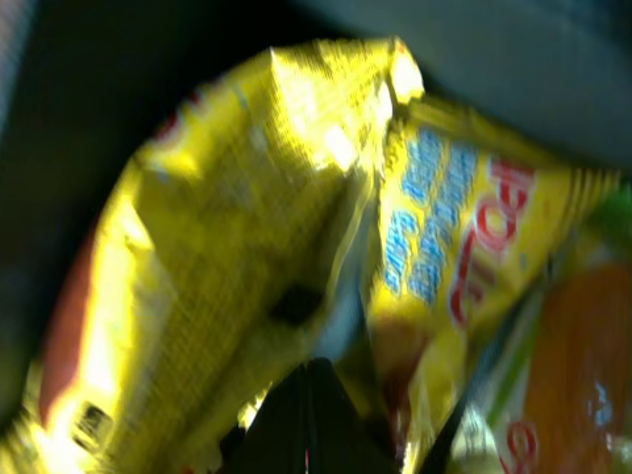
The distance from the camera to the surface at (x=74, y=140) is 6.6 cm.
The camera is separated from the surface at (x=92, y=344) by 7.2 cm.
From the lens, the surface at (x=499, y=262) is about 9.1 cm away.
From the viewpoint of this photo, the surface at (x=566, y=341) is 8.6 cm away.
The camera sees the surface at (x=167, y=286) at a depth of 7.7 cm.
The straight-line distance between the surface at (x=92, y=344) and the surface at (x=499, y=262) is 8.0 cm.
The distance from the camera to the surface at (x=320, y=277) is 10.2 cm.
